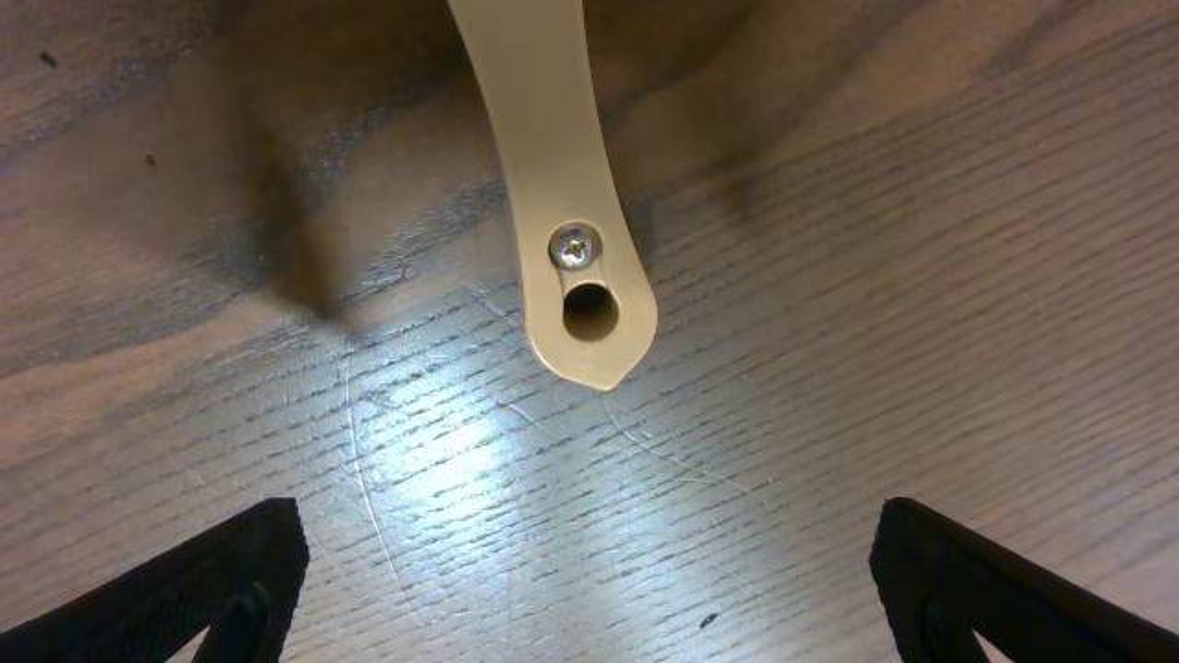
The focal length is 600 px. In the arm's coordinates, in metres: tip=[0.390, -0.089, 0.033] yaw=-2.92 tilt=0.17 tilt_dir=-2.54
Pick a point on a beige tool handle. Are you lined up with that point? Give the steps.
Beige tool handle: pixel (592, 315)
Going straight down, the gripper lands at: (553, 413)
Offset right in the picture: about 0.006 m
Offset up in the picture: about 0.027 m
Picture right, in the arm's axes = (cos(yaw), sin(yaw)) = (cos(-2.92), sin(-2.92)) = (-0.976, -0.220)
Picture up, in the arm's axes = (-sin(yaw), cos(yaw)) = (0.220, -0.976)
Move = offset right * picture right + offset up * picture up = 0.006 * (-0.976, -0.220) + 0.027 * (0.220, -0.976) = (0.000, -0.028) m
New position = tip + move = (0.390, -0.089) + (0.000, -0.028) = (0.390, -0.117) m
Length of the move = sqrt(0.000^2 + (-0.028)^2) = 0.028 m
Lined up (within 0.02 m)? 0.028 >= 0.02, so no
